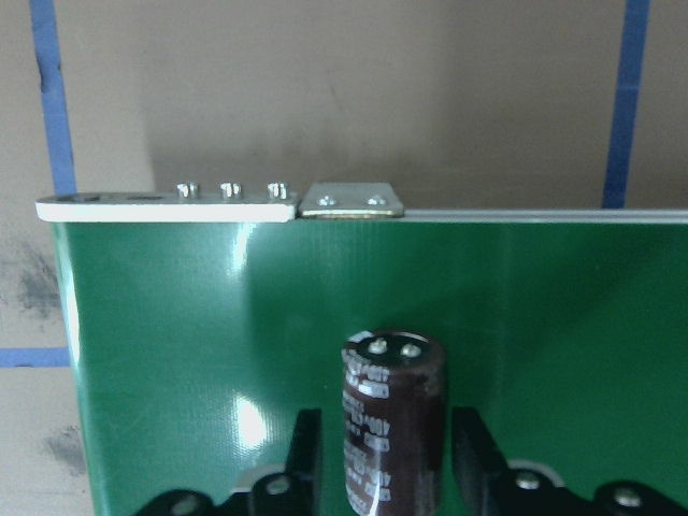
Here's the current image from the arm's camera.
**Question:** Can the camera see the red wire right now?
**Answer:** No

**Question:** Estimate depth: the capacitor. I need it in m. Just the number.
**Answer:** 0.135

